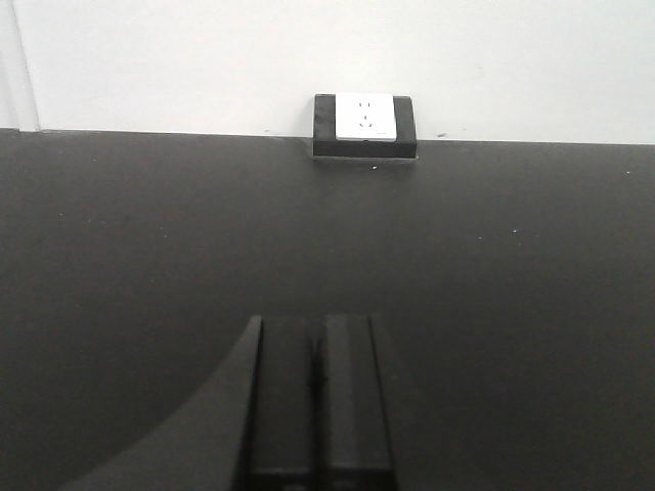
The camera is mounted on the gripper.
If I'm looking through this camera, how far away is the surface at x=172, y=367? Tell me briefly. Close to 13 inches.
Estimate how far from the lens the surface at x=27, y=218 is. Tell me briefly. Somewhere near 21 inches.
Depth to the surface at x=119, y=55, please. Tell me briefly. 29 inches or so.
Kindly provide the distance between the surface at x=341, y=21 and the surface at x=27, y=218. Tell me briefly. About 19 inches, straight-line.
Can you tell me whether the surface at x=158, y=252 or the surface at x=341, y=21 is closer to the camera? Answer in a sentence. I'd say the surface at x=158, y=252.
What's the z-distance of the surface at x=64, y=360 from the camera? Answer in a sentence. The camera is 13 inches from the surface at x=64, y=360.
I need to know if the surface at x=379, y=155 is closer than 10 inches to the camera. no
